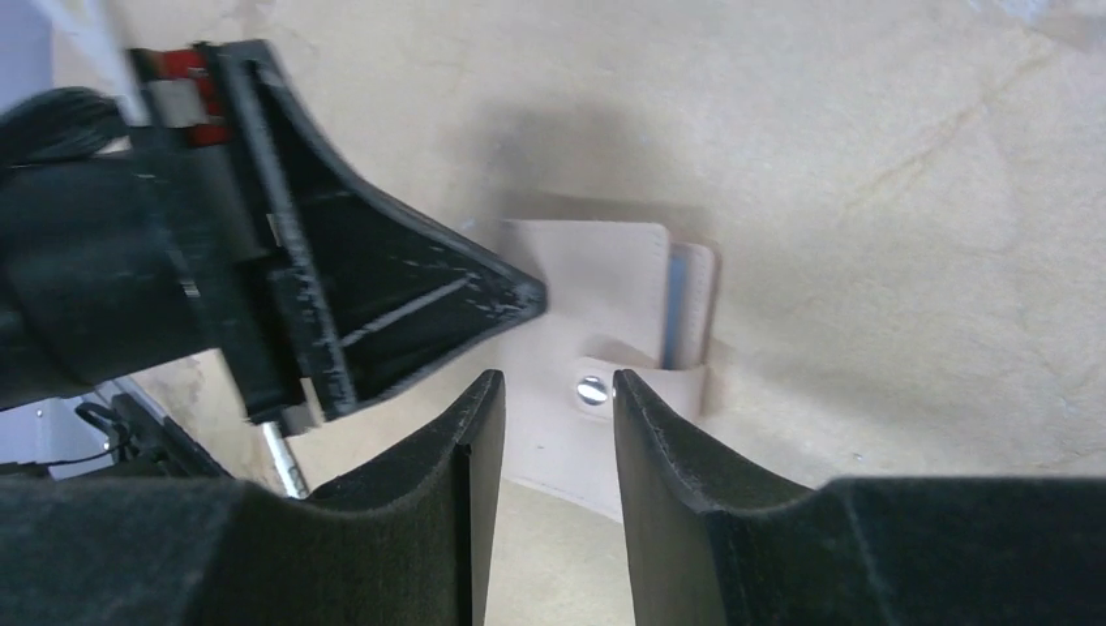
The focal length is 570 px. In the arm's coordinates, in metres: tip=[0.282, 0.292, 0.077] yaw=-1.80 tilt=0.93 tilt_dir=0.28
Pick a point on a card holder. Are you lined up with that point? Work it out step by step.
Card holder: pixel (627, 281)
Where the gripper would land if lowered straight down: (651, 348)
Gap right in the image ≈ -0.010 m
Gap up in the image ≈ 0.023 m
Image right, in the arm's axes = (cos(yaw), sin(yaw)) = (cos(-1.80), sin(-1.80)) = (-0.227, -0.974)
Image up, in the arm's axes = (-sin(yaw), cos(yaw)) = (0.974, -0.227)
Move = gap right × image right + gap up × image up = -0.010 × (-0.227, -0.974) + 0.023 × (0.974, -0.227) = (0.025, 0.005) m
Goal = tip + move = (0.282, 0.292) + (0.025, 0.005) = (0.307, 0.297) m
Distance to move = √(0.025² + 0.005²) = 0.025 m
Lined up (within 0.02 m)? 0.025 ≥ 0.02, so no
